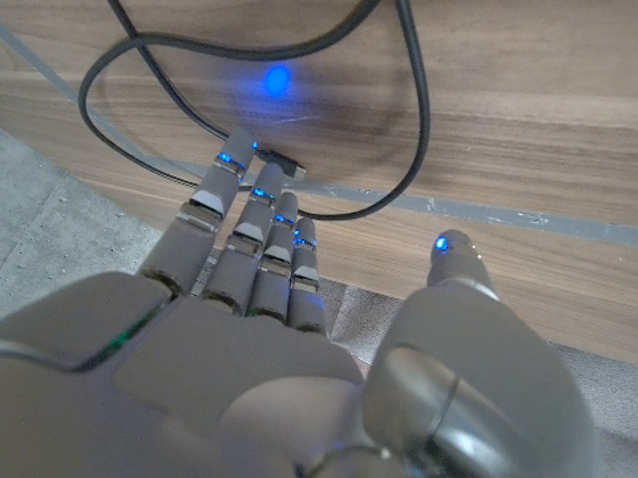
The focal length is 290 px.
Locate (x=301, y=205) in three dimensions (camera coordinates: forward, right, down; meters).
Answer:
(0.260, -0.016, -0.027)

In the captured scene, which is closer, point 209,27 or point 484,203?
point 209,27

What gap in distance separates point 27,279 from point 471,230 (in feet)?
1.84

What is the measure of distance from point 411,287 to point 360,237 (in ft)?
0.41

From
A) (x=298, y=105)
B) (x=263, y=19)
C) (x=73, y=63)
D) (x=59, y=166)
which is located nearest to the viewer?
(x=263, y=19)

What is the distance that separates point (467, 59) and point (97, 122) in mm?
286

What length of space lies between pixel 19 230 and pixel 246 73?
1.450 ft

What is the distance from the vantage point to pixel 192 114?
192mm

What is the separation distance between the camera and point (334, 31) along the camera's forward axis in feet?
0.38

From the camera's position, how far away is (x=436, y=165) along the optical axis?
16.4 centimetres

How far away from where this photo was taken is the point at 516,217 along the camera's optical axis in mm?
179

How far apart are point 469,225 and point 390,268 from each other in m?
0.14

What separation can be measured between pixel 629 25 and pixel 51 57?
0.30m

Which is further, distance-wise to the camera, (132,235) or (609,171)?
(132,235)

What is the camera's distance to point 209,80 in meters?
0.17

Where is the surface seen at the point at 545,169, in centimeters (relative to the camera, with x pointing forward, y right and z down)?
(14.2, 10.9, -3.1)

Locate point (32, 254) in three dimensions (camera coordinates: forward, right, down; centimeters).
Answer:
(41.6, -40.0, 2.0)

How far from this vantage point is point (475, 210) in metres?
0.19

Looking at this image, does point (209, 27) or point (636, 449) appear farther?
point (636, 449)

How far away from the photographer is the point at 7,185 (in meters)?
0.38

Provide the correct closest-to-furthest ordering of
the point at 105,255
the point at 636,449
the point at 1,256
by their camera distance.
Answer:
1. the point at 636,449
2. the point at 1,256
3. the point at 105,255

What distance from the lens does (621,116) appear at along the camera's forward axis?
11.0 centimetres

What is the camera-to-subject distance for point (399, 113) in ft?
0.47
